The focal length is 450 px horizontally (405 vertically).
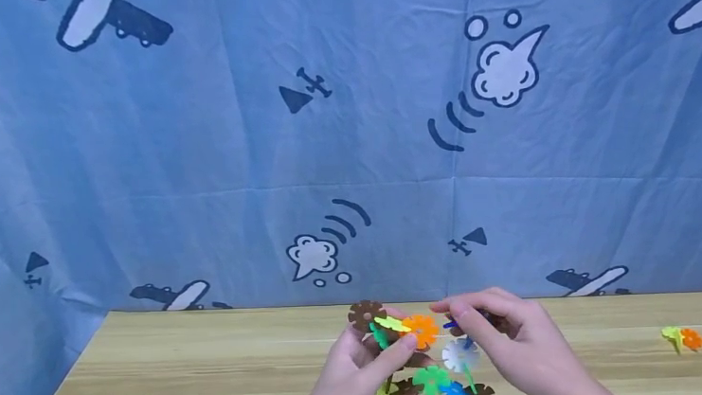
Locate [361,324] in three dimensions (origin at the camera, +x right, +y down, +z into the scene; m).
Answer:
(0.009, 0.120, 0.377)

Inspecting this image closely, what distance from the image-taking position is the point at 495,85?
50.6 cm

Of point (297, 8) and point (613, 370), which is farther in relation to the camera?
point (613, 370)

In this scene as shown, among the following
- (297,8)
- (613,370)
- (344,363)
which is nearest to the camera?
(344,363)

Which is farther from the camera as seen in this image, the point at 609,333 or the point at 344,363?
the point at 609,333

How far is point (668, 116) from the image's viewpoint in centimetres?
50.1

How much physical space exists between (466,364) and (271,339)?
383 mm

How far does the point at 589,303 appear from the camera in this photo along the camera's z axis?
2.145 feet

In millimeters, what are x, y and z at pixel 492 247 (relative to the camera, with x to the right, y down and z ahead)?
(203, 79, 626)

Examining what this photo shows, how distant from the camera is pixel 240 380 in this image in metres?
0.60

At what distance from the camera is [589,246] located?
0.61m

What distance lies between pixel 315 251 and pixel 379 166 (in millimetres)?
173

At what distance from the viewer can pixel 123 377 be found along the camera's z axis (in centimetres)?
62.9

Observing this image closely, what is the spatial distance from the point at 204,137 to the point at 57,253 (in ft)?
1.02

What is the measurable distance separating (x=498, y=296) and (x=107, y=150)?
0.49 metres

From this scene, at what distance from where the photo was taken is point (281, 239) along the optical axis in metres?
0.65

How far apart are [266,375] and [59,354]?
1.022ft

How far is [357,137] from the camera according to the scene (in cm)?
55.2

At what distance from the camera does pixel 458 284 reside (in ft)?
2.16

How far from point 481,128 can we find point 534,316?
11.05 inches

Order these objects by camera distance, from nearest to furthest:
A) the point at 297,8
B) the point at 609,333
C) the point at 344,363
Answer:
the point at 344,363
the point at 297,8
the point at 609,333

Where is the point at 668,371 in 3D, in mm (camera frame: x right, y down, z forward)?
(411, 248, 517)

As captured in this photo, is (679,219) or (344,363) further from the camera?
(679,219)
